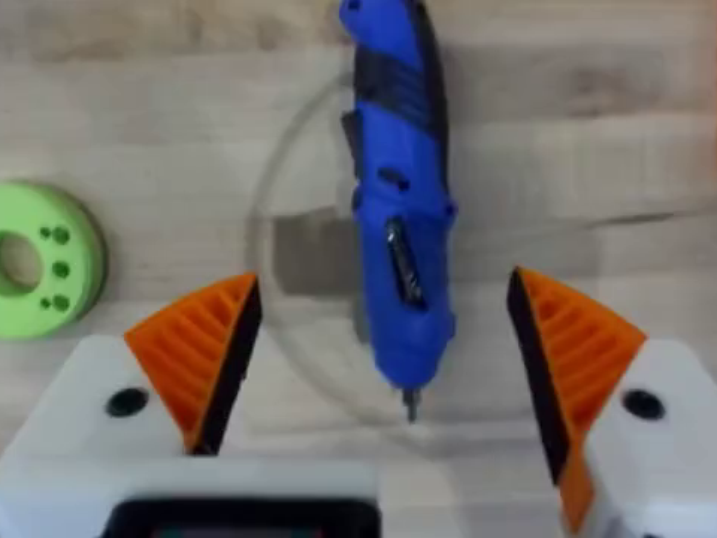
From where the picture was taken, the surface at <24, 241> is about 12.7 in away.
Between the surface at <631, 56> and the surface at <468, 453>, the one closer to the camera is the surface at <631, 56>.
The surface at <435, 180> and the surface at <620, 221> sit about 4.8 in from each other.
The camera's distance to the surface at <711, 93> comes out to 11.8 in.
